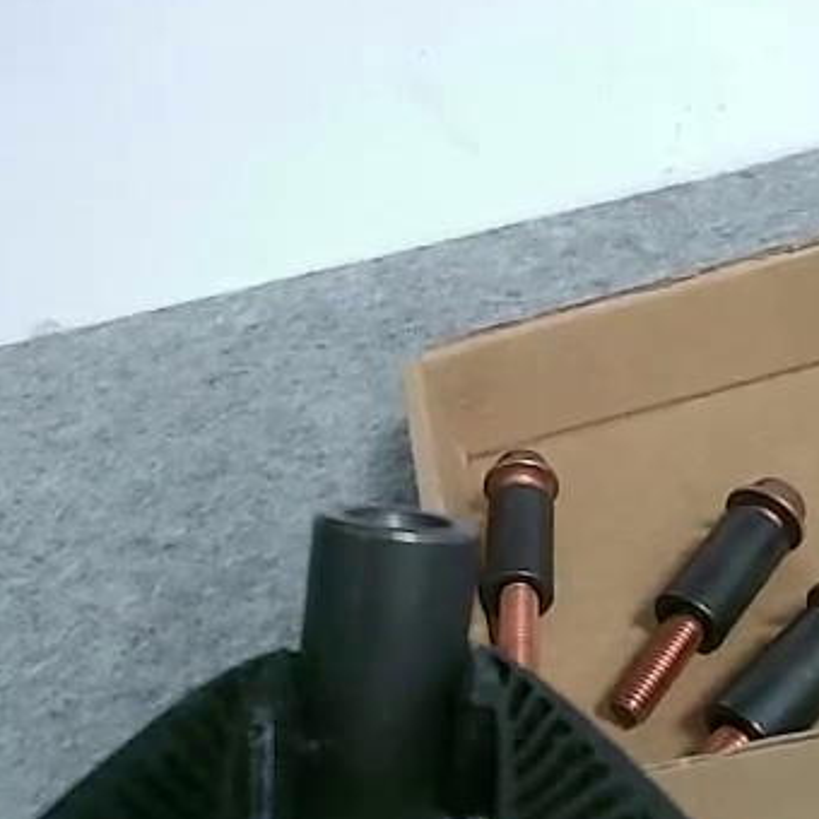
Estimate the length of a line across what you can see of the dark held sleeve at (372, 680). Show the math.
True span ≈ 2.0 cm
Edge pixels: (295, 669), (464, 694)
Apparent span = sqrt((464 - 295)^2 + (694 - 669)^2) = 171 px
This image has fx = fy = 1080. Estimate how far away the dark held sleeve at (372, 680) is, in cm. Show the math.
Depth = focal length * true span / apparent span = 1080 * 2.0 / 171 = 12.6 cm
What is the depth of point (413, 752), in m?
0.123
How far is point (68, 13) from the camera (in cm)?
39.4
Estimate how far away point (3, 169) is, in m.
0.429
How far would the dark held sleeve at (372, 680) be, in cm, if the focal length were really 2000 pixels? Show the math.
Depth = focal length * true span / apparent span = 2000 * 2.0 / 171 = 23.4 cm
